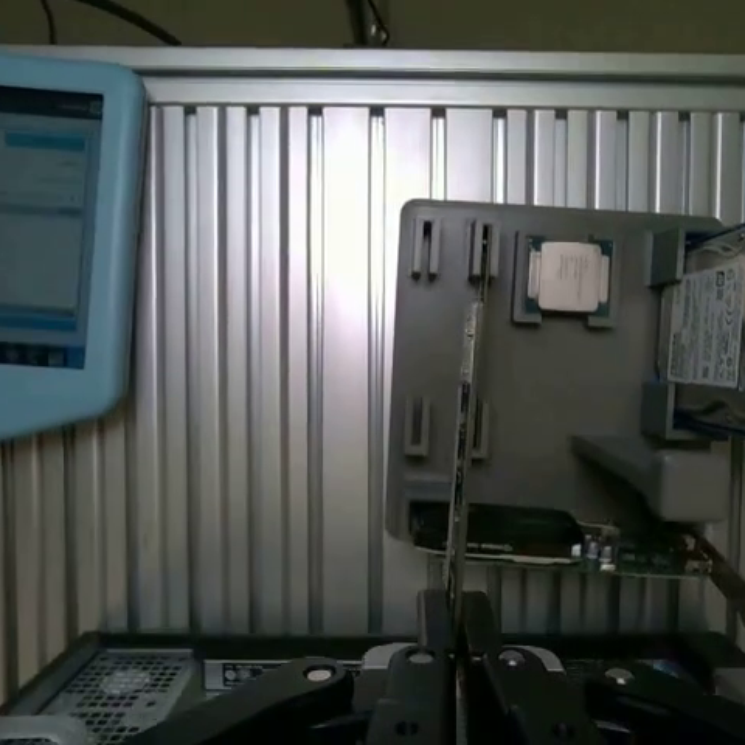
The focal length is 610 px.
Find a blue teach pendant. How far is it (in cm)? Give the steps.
Location: (2, 235)
Edge pixels: (27, 56), (27, 433)
Apparent size = 433 - 56 = 377 px
Real size ≈ 22.3 cm
Depth = focal length * real size / apparent size = 610 * 22.3 / 377 = 36.1 cm
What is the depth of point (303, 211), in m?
0.39
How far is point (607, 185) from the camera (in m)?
0.39
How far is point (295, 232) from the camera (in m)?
0.39
